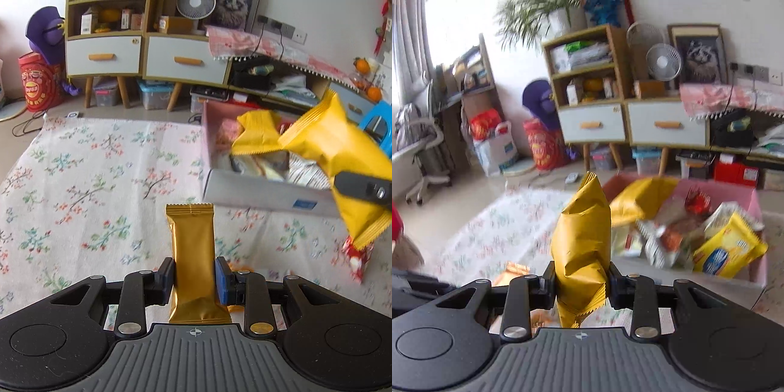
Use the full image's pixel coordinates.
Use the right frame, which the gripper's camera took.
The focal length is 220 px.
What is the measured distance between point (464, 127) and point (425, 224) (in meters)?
0.83

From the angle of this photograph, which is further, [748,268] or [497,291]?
[748,268]

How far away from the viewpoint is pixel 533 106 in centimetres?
122.4

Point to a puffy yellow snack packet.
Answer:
(580,244)

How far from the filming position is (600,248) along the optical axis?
0.381ft

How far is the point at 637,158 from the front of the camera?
1143 mm

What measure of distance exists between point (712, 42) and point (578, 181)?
1.07 meters

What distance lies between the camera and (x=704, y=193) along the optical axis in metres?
0.33

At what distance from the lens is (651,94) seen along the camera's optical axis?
3.020 ft

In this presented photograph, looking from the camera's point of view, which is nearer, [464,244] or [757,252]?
[757,252]

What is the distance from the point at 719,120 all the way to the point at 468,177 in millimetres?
1885

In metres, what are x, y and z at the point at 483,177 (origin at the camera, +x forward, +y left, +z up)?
(1.679, 0.843, 0.157)

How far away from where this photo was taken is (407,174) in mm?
1853

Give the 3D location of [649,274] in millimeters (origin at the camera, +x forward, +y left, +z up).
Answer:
(211, -62, -78)

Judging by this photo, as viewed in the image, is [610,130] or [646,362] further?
[610,130]

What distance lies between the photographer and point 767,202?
77.0 cm

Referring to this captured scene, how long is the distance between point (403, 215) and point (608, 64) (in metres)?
1.93

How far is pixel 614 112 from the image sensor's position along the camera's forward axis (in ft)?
3.36
